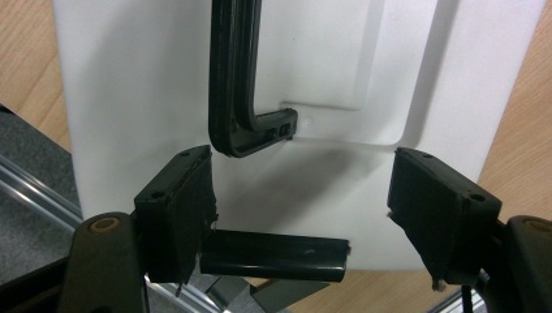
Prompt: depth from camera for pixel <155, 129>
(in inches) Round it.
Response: About 5 in.

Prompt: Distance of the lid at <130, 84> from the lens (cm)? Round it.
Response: Roughly 11 cm.

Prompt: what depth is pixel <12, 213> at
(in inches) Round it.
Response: Roughly 32 in.

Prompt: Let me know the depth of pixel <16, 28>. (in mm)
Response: It's roughly 122 mm from the lens.

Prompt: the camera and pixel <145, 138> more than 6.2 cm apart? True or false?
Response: true

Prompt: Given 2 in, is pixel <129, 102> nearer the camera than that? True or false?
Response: false

